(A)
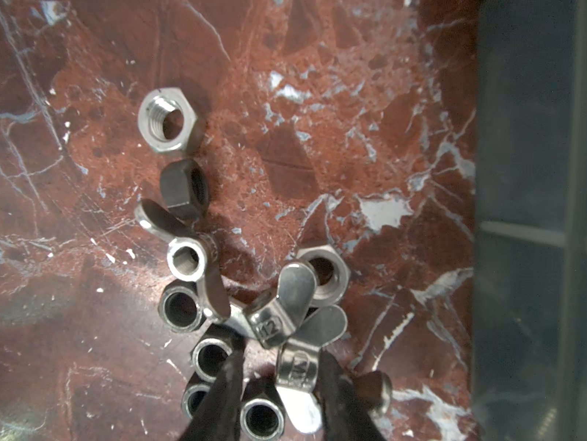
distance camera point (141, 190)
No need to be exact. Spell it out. eleven centimetres
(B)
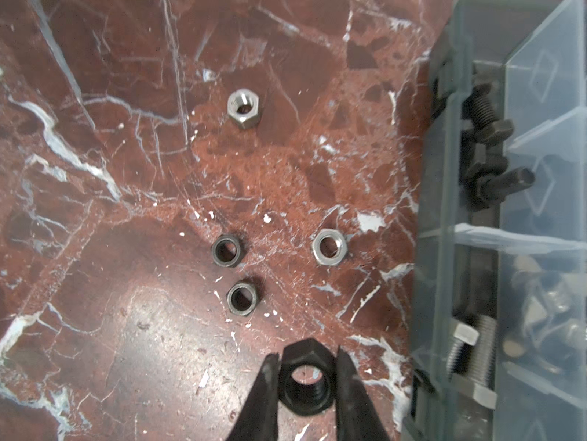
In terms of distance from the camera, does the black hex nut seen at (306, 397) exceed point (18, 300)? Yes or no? no
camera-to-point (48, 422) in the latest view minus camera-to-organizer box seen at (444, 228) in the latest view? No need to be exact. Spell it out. four centimetres
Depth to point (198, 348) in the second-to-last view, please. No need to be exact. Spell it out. eleven centimetres
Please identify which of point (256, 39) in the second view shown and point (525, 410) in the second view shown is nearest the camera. point (525, 410) in the second view shown
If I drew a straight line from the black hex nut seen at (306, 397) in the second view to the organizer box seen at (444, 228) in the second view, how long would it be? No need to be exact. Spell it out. eleven centimetres
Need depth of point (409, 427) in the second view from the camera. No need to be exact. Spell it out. fifteen centimetres
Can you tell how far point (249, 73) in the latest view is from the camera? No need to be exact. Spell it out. twenty-one centimetres
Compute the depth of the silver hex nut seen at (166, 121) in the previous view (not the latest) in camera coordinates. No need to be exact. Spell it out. eleven centimetres
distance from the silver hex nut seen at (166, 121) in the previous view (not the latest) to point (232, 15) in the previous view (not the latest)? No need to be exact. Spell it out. five centimetres
